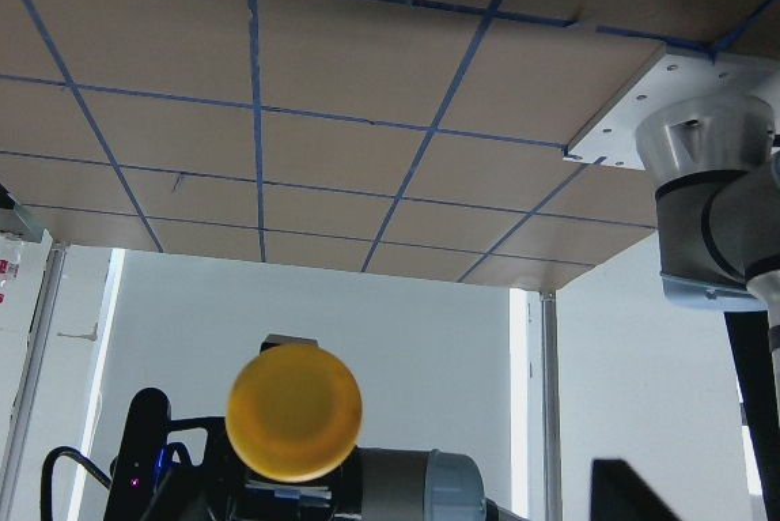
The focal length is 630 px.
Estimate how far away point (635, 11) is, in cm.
62.2
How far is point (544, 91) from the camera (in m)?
0.763
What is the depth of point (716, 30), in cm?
64.0
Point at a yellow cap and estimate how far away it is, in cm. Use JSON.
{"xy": [292, 422], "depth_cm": 18.7}
